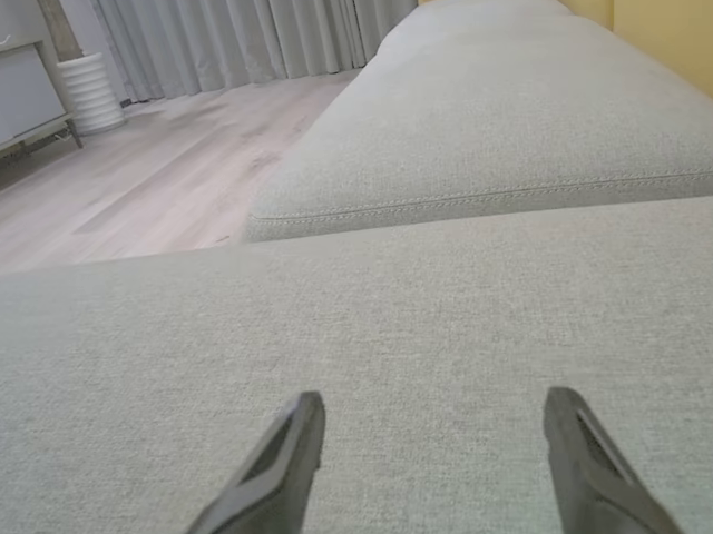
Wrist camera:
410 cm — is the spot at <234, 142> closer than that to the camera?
Yep.
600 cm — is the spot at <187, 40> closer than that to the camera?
Yep.
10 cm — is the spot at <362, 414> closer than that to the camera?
Nope.
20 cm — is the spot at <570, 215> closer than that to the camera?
Nope.
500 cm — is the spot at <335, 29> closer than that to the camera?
Yep.
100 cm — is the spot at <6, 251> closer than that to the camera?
Nope.
